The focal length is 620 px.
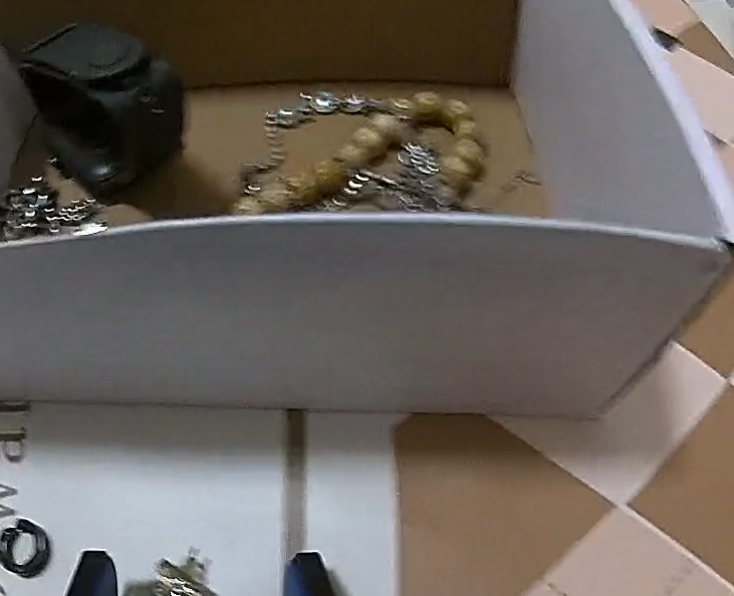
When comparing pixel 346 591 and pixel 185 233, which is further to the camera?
pixel 346 591

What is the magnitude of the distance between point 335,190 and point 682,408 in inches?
4.28

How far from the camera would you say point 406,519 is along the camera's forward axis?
129mm

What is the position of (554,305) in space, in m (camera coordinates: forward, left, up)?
(0.098, -0.031, 0.000)

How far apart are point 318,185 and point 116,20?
0.083 meters

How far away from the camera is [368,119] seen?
0.617 ft

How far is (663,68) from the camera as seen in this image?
0.338 feet

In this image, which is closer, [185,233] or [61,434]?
[185,233]

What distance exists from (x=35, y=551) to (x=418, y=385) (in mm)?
95

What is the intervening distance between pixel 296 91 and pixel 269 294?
12.0cm

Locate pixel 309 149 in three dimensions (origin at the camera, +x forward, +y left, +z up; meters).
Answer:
(0.182, 0.015, 0.045)

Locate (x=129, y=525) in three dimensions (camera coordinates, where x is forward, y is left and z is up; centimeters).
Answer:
(12.5, 5.3, -5.1)

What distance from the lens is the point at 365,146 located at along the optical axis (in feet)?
0.570

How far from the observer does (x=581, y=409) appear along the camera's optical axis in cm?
13.7

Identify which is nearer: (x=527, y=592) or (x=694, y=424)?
(x=527, y=592)

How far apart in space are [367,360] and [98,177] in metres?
0.104

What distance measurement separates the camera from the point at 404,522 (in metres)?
0.128

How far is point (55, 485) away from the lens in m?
0.129

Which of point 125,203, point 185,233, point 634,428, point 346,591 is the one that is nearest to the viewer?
point 185,233

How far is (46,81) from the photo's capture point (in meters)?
0.161

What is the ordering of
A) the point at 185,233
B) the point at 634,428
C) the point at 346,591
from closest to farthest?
the point at 185,233, the point at 346,591, the point at 634,428

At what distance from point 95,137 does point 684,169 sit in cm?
15.8

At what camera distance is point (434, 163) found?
17.5 centimetres
